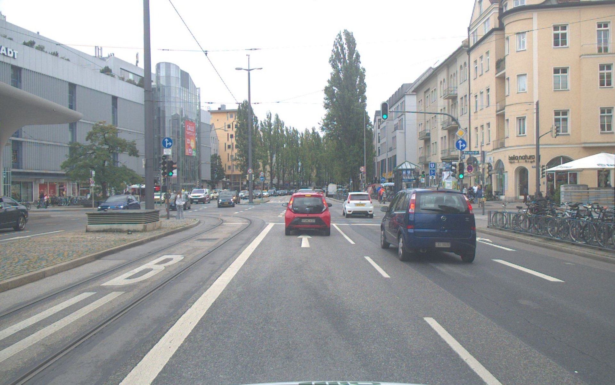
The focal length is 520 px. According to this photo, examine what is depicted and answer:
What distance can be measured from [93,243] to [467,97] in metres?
57.2

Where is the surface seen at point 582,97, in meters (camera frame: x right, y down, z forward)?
(24.76, -8.02, 47.47)

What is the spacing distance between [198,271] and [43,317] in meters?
3.59

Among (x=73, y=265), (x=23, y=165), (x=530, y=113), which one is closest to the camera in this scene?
(x=73, y=265)

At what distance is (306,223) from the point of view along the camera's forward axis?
57.2 ft

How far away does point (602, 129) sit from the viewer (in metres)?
47.3

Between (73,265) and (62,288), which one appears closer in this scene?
(62,288)

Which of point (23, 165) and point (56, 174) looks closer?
point (23, 165)

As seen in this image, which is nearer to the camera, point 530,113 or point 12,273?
point 12,273

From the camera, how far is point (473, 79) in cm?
6191

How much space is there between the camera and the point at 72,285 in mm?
8536

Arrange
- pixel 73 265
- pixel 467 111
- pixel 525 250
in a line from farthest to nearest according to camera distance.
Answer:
pixel 467 111
pixel 525 250
pixel 73 265

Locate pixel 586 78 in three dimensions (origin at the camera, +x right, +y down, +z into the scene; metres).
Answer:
(24.93, -9.62, 47.11)

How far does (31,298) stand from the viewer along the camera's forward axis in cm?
754

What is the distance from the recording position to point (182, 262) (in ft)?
35.9

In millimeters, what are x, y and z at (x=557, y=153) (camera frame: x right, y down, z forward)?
(22764, -3200, 48029)

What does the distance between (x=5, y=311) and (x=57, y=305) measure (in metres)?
0.62

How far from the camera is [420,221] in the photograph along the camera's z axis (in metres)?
10.9

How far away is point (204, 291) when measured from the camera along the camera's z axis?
7.83 meters

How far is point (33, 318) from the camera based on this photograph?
6222mm

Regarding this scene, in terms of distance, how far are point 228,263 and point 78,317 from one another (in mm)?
4762

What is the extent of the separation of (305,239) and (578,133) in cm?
4046

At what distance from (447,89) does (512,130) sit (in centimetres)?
2465
